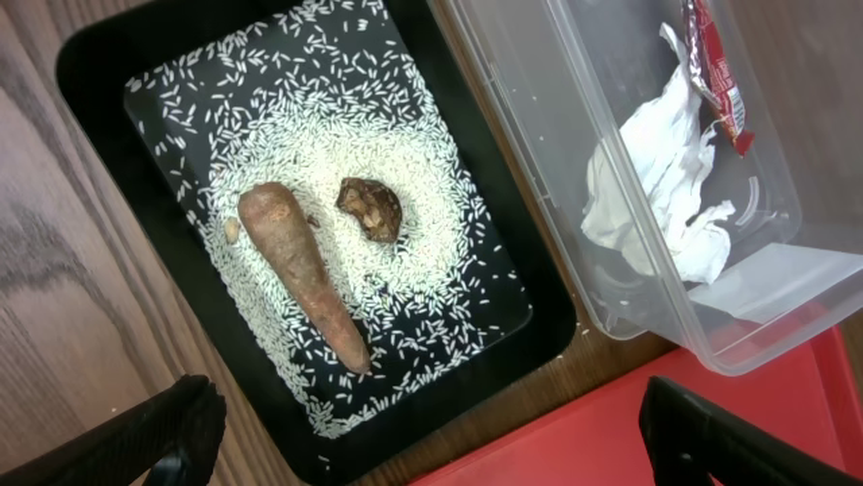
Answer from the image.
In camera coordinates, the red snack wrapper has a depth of 28.3 cm.
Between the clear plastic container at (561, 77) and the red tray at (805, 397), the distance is 34.6 cm.
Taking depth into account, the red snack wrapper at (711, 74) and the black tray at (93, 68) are 36.2 cm apart.
